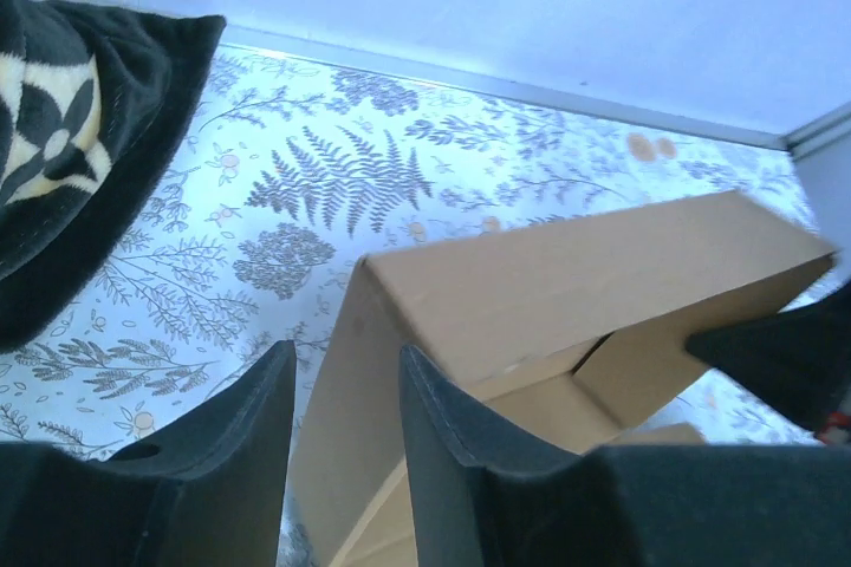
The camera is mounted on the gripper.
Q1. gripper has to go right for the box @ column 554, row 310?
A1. Yes.

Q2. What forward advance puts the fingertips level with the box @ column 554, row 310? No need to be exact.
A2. Approximately 3 centimetres.

